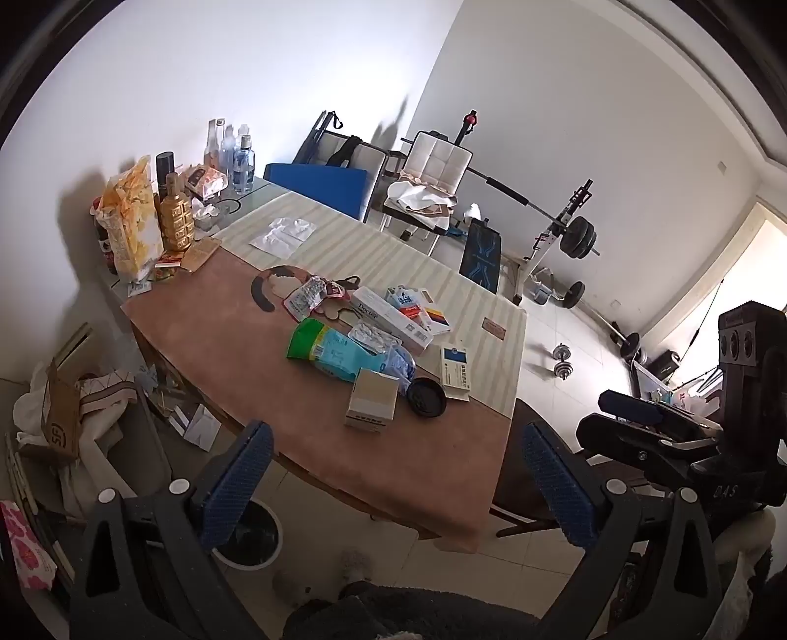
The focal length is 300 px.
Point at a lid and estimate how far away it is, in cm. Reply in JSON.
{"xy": [427, 400], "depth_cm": 60.9}
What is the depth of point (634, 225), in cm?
184.4
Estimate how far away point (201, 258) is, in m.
0.63
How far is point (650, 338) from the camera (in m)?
2.26
